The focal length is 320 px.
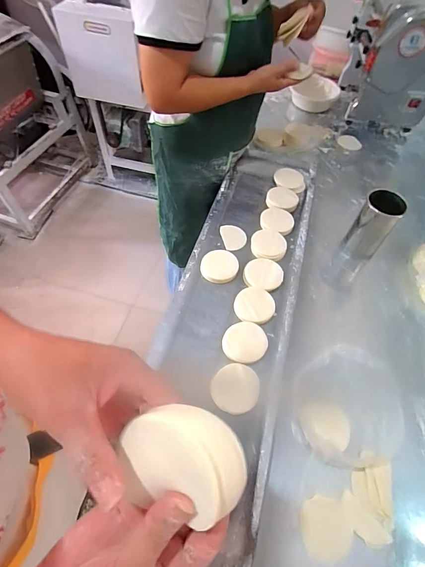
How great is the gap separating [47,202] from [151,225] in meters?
0.679

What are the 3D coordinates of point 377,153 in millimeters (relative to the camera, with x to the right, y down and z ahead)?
(594, -470, 1141)

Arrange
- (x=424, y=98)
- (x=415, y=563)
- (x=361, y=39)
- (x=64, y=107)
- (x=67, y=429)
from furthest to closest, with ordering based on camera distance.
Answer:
(x=64, y=107) → (x=361, y=39) → (x=424, y=98) → (x=415, y=563) → (x=67, y=429)

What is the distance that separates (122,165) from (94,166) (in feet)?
0.947

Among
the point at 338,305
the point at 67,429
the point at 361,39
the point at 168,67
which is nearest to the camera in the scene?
the point at 67,429

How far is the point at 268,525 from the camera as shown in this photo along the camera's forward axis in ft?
1.685

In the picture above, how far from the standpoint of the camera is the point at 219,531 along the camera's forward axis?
238mm

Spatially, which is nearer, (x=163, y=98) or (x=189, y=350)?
(x=189, y=350)

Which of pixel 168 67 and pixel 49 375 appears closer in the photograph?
pixel 49 375

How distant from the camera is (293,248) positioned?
819 mm

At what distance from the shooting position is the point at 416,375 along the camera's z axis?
26.23 inches

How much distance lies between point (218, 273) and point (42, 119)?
6.170ft

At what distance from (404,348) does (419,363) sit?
39 mm

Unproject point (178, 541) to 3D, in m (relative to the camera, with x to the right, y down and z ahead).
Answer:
(-0.026, 0.201, 0.246)

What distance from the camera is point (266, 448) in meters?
0.558

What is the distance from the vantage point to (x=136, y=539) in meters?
0.219

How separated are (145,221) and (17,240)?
77.4 cm

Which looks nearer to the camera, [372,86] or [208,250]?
[208,250]

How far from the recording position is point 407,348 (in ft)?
2.296

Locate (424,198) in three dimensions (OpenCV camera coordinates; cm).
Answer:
(67.7, -27.1, 101.2)

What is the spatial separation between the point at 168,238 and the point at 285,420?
2.705 feet

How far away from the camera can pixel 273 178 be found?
0.969 metres

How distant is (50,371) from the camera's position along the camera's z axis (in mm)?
214
